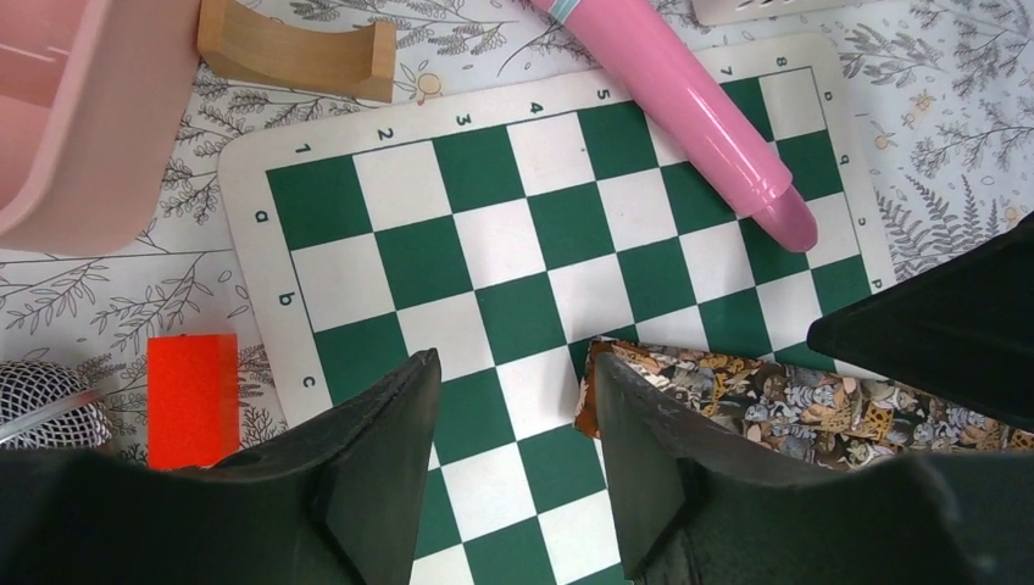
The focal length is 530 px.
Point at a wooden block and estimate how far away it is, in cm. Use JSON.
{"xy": [260, 51], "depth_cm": 21.6}
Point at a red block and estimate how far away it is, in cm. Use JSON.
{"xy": [192, 360], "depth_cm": 19.6}
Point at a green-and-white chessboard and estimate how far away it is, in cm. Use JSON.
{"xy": [493, 224], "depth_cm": 25.0}
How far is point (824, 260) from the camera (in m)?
0.29
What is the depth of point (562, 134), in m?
0.26
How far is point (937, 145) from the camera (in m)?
0.32
